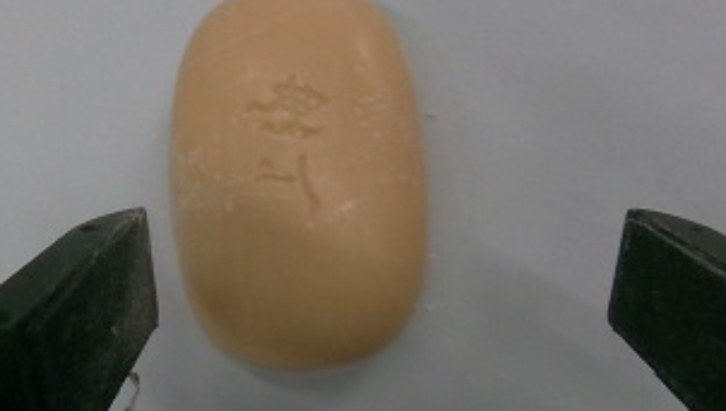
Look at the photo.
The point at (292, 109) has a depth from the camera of 11 cm.
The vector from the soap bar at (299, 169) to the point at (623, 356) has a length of 9 cm.
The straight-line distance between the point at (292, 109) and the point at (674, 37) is 10 cm.
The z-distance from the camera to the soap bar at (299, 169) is 11 cm.
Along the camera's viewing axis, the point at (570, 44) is 14 cm out.
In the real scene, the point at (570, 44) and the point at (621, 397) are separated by 9 cm, point to point.
